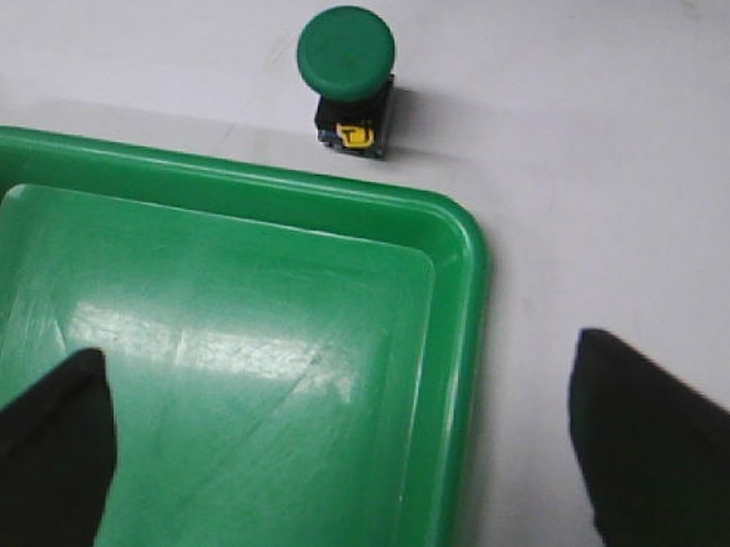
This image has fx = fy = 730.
### Check whether the green tray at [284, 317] lies right of the TCP. Answer yes or no.
No.

### Is the green button higher or lower than the gripper's aim point in the wrist camera, and by what distance (mm)?
Up by 28 mm.

### how far in front of the tool tip is the green button, along the approach
(in mm)
183 mm.

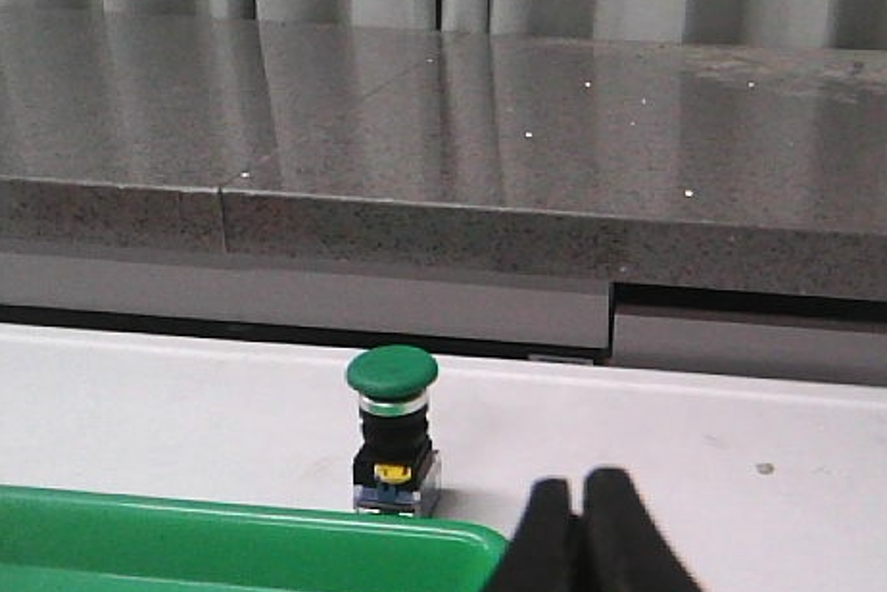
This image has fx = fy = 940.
### Check whether the green button lies right of the TCP. Answer yes or no.
No.

### how far in front of the tool tip is the green button, along the approach
(in mm)
257 mm.

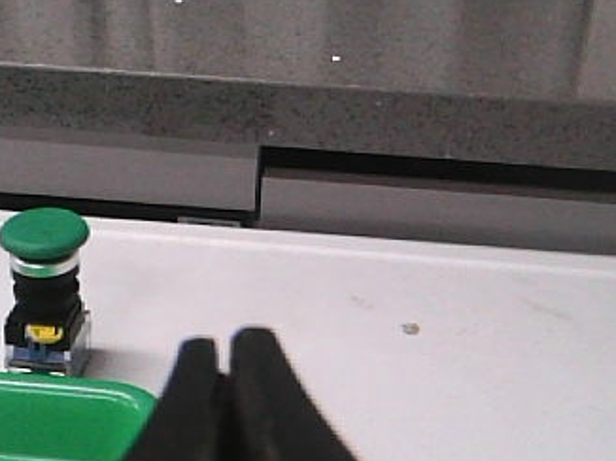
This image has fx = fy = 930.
### Check whether the green button lies right of the TCP. Answer yes or no.
No.

### how far in front of the tool tip is the green button, along the approach
(in mm)
258 mm.

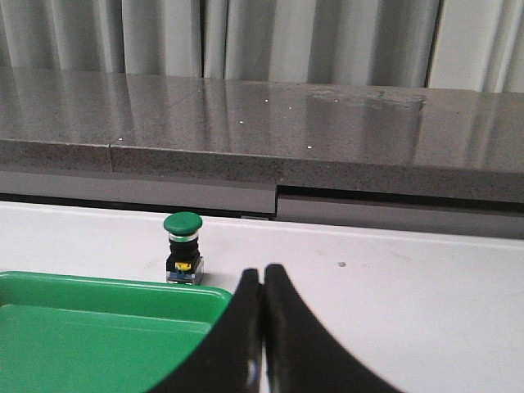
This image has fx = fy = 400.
### Check whether the green tray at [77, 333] lies right of the TCP. Answer yes or no.
No.

### how far in front of the tool tip is the green tray, along the approach
(in mm)
192 mm.

